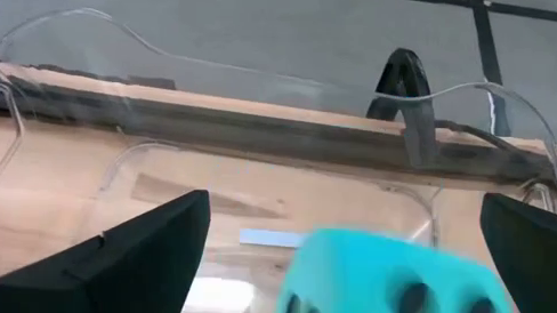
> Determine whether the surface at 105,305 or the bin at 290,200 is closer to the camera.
the surface at 105,305
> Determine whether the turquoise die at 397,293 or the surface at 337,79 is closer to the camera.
the turquoise die at 397,293
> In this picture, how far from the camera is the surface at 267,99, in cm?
29.0 cm
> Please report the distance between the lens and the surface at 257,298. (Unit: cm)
22.6 cm
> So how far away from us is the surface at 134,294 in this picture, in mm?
74 mm
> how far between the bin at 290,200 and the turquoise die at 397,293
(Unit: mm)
124 mm
